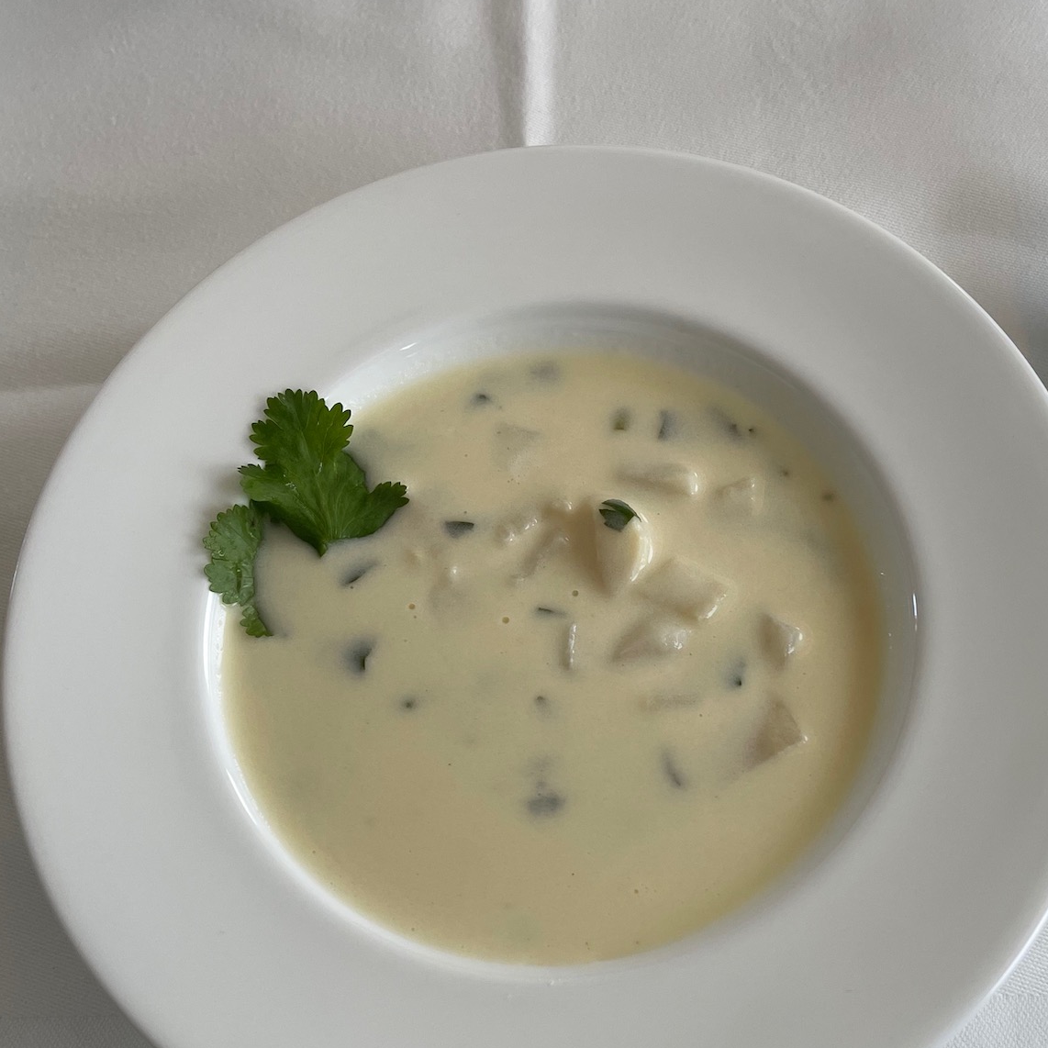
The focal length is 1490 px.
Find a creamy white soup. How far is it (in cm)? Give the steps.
Pixel: (563, 663)
Edge pixels: (277, 834), (839, 498)
Size in pixels = √((839 − 277)² + (834 − 498)²) = 655 px
True size ≈ 14.1 cm
Distance from the camera = focal length × true size ÷ size in pixels = 1490 × 14.1 ÷ 655 = 32.1 cm
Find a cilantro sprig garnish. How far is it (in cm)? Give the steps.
Pixel: (294, 496)
Edge pixels: (222, 599), (349, 414)
Size in pixels = √((349 − 222)² + (599 − 414)²) = 224 px
True size ≈ 4.9 cm
Distance from the camera = focal length × true size ÷ size in pixels = 1490 × 4.9 ÷ 224 = 32.6 cm
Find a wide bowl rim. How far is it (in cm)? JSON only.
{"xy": [215, 992], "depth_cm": 27.9}
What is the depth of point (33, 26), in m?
0.426
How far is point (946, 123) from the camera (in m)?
0.409
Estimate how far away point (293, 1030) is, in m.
0.277
